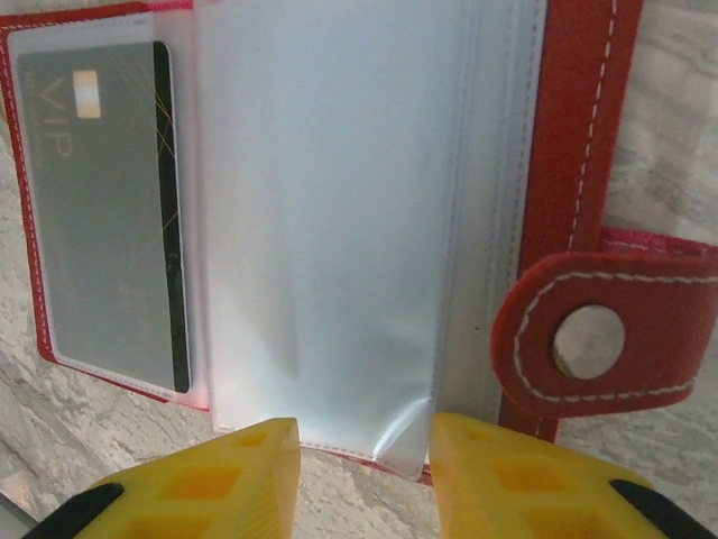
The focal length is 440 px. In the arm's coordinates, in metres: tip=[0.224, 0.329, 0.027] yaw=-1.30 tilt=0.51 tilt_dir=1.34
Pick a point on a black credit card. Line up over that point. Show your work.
Black credit card: pixel (107, 202)
Going straight down, the gripper lands at: (376, 422)
Error right in the image ≈ -0.071 m
Error up in the image ≈ 0.049 m
Image right, in the arm's axes = (cos(yaw), sin(yaw)) = (cos(-1.30), sin(-1.30)) = (0.267, -0.964)
Image up, in the arm's axes = (-sin(yaw), cos(yaw)) = (0.964, 0.267)
Move = error right × image right + error up × image up = -0.071 × (0.267, -0.964) + 0.049 × (0.964, 0.267) = (0.028, 0.082) m
Target = tip + move = (0.224, 0.329) + (0.028, 0.082) = (0.252, 0.411) m
Distance to move = √(0.028² + 0.082²) = 0.087 m
Lined up before the move (within 0.02 m)? 0.087 ≥ 0.02, so no
